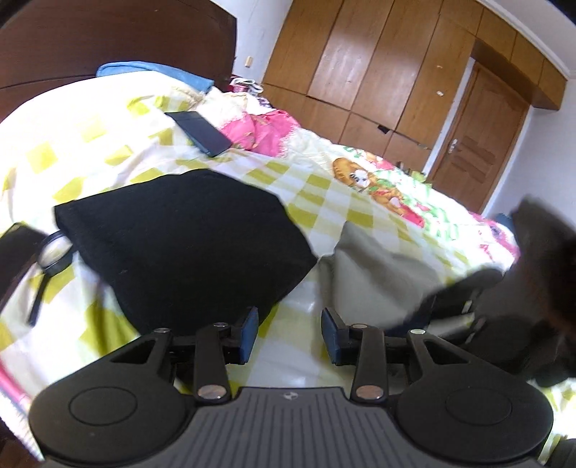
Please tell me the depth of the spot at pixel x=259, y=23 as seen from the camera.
Approximately 57.0 inches

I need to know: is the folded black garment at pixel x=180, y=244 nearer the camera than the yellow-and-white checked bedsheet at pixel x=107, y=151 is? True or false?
True

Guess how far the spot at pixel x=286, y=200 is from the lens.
Approximately 19.1 inches

